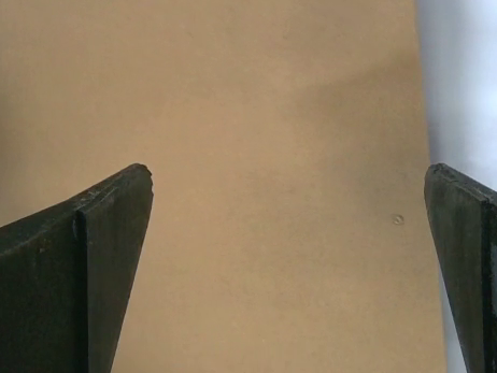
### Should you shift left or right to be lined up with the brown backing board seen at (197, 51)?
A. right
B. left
B. left

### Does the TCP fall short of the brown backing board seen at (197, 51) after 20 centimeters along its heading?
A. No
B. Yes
A. No

